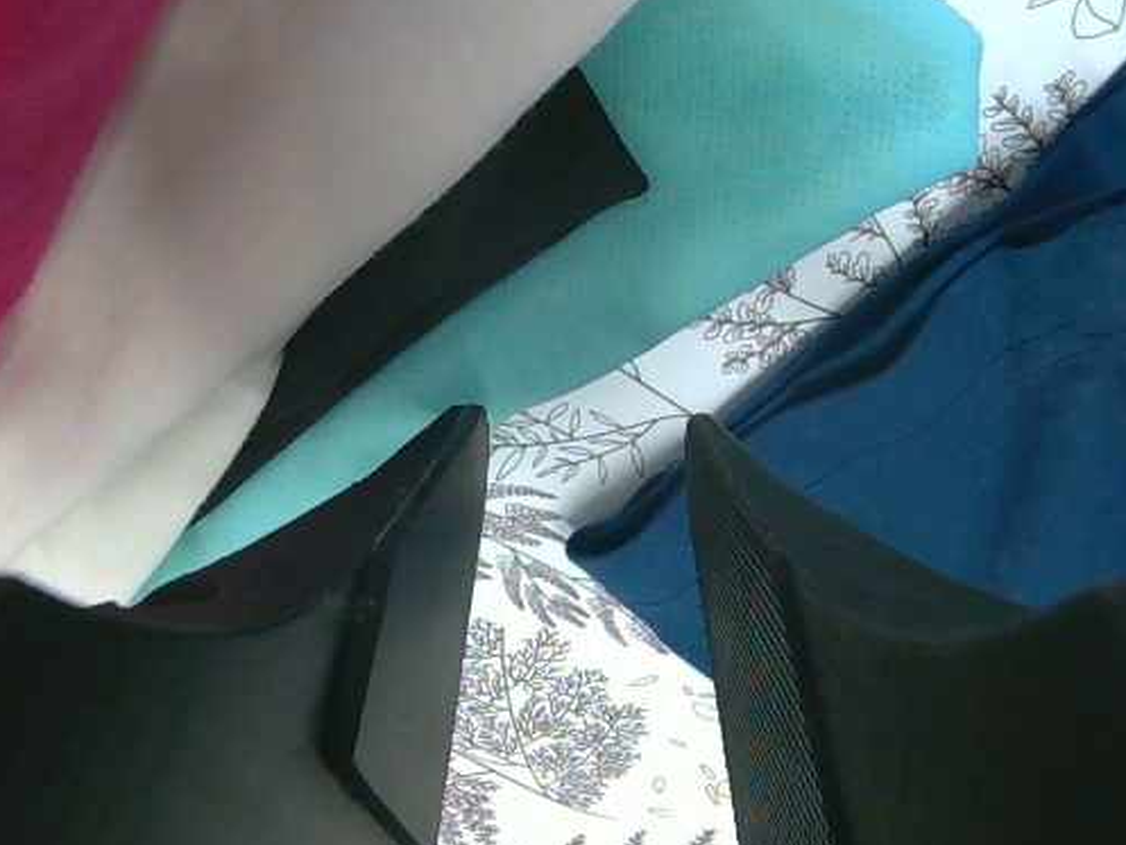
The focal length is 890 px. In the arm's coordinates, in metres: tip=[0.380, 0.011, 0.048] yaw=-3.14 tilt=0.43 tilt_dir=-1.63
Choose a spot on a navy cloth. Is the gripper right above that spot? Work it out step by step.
Navy cloth: at (1075, 399)
Going straight down, the gripper lands at: (577, 395)
Offset right in the picture: about 0.093 m
Offset up in the picture: about -0.002 m
Picture right, in the arm's axes = (cos(yaw), sin(yaw)) = (cos(-3.14), sin(-3.14)) = (-1.000, -0.002)
Picture up, in the arm's axes = (-sin(yaw), cos(yaw)) = (0.002, -1.000)
Move = offset right * picture right + offset up * picture up = 0.093 * (-1.000, -0.002) + (-0.002) * (0.002, -1.000) = (-0.093, 0.002) m
New position = tip + move = (0.380, 0.011) + (-0.093, 0.002) = (0.287, 0.013) m
Length of the move = sqrt((-0.093)^2 + 0.002^2) = 0.093 m
Lined up (within 0.02 m)? 0.093 >= 0.02, so no
